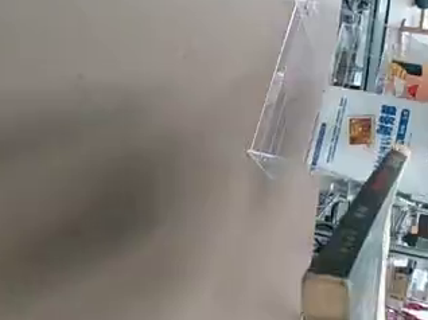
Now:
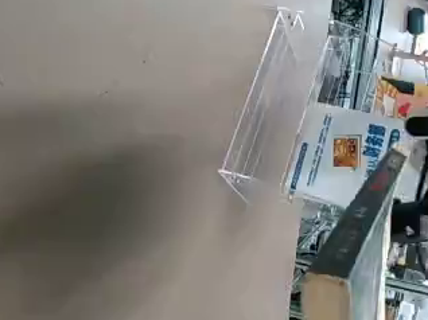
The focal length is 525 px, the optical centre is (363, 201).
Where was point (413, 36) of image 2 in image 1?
[421, 11]
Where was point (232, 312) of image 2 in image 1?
[260, 278]
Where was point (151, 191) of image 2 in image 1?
[193, 172]
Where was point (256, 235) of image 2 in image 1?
[280, 209]
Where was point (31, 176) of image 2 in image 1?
[105, 164]
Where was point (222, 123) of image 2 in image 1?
[250, 108]
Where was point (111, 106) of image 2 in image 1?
[161, 102]
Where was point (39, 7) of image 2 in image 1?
[108, 24]
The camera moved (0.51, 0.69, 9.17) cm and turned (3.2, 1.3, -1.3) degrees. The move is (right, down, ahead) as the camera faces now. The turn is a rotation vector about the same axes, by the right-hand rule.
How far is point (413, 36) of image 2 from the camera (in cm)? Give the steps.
Same point in image 1: (421, 11)
Lens distortion: small
With the camera's turn undone = (421, 11) rotated by (-3.2, -1.3, 1.3) degrees = (412, 45)
Disparity in y = 45 - 36 = 9 px, too small to triangulate
Depth by eye: about 247.2 cm
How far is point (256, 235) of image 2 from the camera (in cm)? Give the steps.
Same point in image 1: (280, 209)
Lens distortion: small
With the camera's turn undone = (280, 209) rotated by (-3.2, -1.3, 1.3) degrees = (267, 236)
Disparity in x = 267 - 256 = 11 px
Pixels from centre = 267 - 363 = -96 px
Depth = (focal length * move right - pixels from centre * move ahead) / disparity = (525 * 0.51 - (-96) * 9.17) / 11 = (267.75 - (-880.32)) / 11 = 1148.07 / 11 = 104.4 cm
